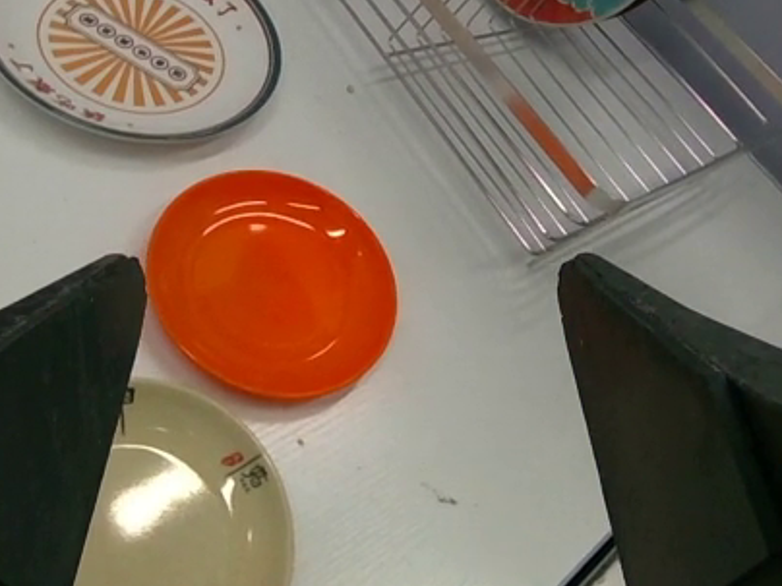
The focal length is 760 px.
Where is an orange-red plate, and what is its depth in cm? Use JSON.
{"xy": [270, 277], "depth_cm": 45.3}
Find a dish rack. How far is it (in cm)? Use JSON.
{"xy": [649, 93], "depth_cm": 76.7}
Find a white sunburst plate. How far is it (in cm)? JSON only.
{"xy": [119, 29], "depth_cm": 52.0}
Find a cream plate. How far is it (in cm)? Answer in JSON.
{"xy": [188, 556], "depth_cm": 34.8}
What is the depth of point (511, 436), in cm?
46.2
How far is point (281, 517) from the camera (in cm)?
36.8
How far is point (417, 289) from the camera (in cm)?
49.9
